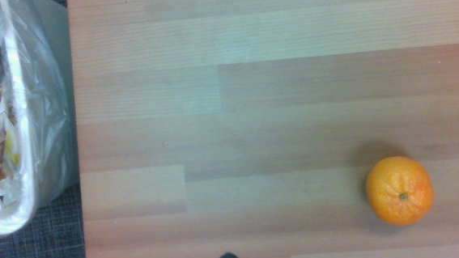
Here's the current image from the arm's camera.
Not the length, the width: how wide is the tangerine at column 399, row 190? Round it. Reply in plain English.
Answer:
A grasp on the tangerine at column 399, row 190 requires a jaw opening of about 5 cm.
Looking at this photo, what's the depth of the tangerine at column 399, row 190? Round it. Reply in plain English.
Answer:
The z-distance from the camera to the tangerine at column 399, row 190 is 38 cm.
